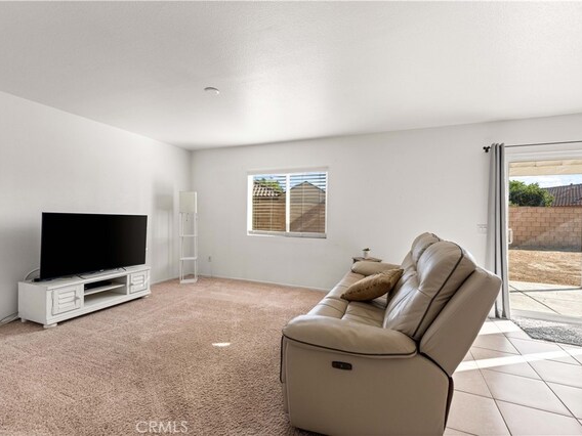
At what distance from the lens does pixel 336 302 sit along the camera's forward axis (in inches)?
105

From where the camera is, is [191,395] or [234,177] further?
[234,177]

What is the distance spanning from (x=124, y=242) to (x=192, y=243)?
172cm

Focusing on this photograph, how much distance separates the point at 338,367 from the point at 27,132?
3.97 m

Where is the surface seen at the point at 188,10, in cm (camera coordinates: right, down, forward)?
(-65, -132, 206)

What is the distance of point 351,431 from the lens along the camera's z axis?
179cm

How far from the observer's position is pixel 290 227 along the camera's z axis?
205 inches

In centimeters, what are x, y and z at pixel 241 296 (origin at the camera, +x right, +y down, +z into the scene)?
(-68, 107, 444)

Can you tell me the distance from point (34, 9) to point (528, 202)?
16.4 ft

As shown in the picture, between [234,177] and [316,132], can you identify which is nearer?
[316,132]

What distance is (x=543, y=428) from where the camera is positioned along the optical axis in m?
1.98

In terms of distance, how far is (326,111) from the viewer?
3.67 meters

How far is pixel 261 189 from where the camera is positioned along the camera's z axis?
5.45 metres

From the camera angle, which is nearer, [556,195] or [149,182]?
[556,195]

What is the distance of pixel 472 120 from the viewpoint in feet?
12.9

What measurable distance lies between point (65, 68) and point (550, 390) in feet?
15.1

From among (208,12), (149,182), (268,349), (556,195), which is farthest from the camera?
(149,182)

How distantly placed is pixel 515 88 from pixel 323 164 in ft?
8.16

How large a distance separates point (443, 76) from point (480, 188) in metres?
1.81

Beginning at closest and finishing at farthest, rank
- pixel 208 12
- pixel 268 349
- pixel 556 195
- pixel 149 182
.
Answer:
1. pixel 208 12
2. pixel 268 349
3. pixel 556 195
4. pixel 149 182

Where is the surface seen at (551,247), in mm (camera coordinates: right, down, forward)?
(3083, 346, 3823)

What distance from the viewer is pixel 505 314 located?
3793 mm

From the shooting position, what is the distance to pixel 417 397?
5.56ft
